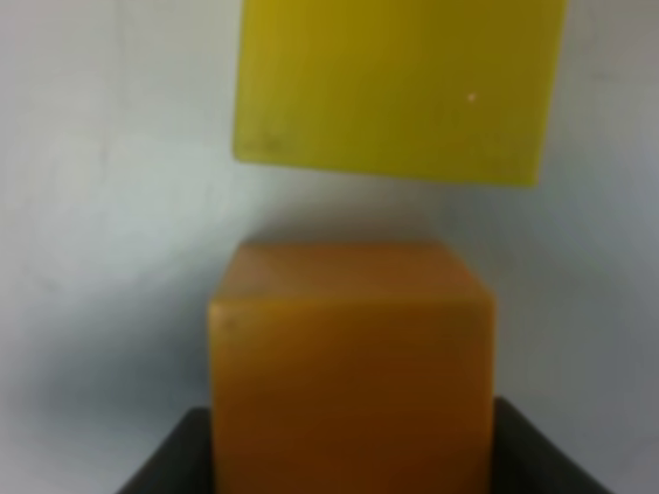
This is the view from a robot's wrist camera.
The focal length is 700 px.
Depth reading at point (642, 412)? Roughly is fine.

14 centimeters

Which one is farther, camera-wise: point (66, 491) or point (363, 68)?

point (66, 491)

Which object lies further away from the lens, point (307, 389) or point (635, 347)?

point (635, 347)

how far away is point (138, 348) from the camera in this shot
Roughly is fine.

13 centimeters

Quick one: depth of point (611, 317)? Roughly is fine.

13 centimeters

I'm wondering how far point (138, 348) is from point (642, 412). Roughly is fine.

10 centimeters

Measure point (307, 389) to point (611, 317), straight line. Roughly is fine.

7 centimeters

